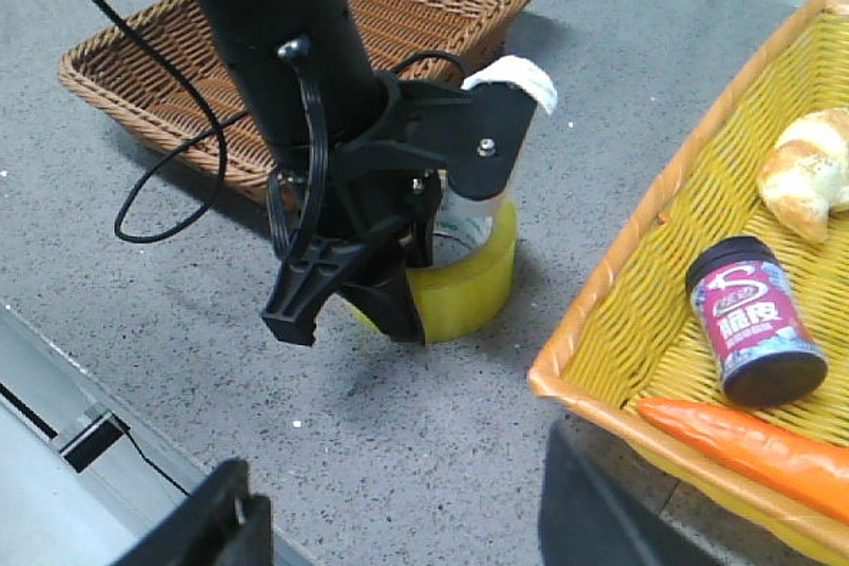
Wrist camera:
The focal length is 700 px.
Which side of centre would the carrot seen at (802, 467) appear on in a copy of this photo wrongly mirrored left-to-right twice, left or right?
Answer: Right
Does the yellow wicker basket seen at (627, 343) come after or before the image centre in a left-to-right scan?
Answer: After
